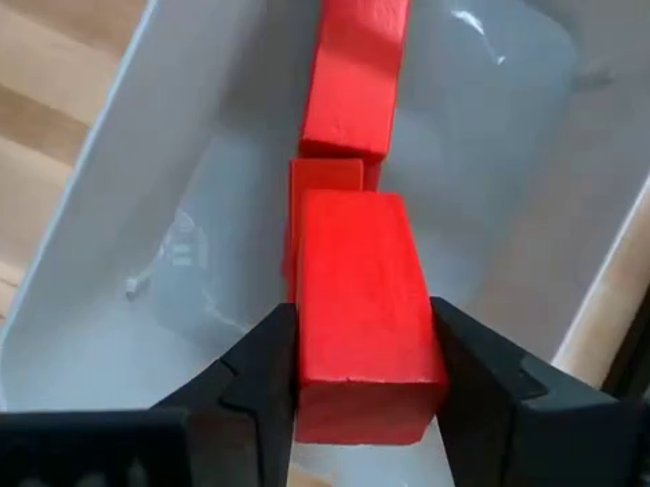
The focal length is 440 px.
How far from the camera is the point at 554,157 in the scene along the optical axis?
17.9 centimetres

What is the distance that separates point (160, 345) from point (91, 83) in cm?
10.4

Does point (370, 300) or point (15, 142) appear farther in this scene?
point (15, 142)

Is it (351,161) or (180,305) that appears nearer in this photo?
(351,161)

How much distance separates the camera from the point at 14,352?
0.092 meters

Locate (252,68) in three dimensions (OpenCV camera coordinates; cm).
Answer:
(-2.8, -6.7, 16.7)

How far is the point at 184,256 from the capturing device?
0.172 metres

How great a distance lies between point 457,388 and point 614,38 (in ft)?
0.517

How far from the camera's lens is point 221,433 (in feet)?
0.156

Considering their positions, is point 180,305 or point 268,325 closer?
point 268,325

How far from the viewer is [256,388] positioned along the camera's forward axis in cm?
6.5

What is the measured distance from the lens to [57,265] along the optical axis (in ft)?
0.327

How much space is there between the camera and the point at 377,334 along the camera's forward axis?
0.088m

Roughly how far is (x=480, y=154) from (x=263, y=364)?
142 mm

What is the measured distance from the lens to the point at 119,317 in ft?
0.562

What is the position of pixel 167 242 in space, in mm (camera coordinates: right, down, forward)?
(-62, 0, 171)

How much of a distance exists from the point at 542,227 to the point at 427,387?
0.368 feet

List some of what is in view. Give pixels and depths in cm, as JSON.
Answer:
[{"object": "red block", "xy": [360, 318], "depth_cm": 9.0}]
